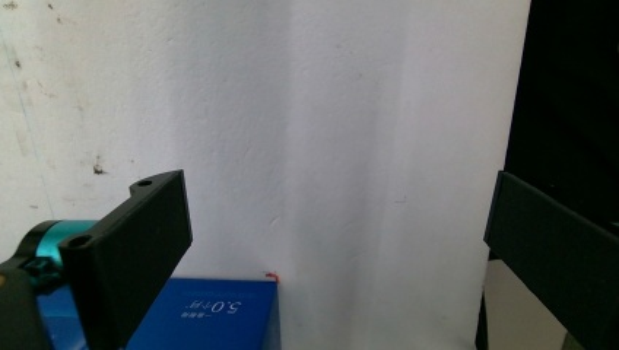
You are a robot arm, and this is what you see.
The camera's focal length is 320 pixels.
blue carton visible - Yes.
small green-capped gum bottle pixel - Small green-capped gum bottle not visible.
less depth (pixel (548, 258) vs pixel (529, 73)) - Pixel (548, 258).
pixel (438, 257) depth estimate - 0.215 m.
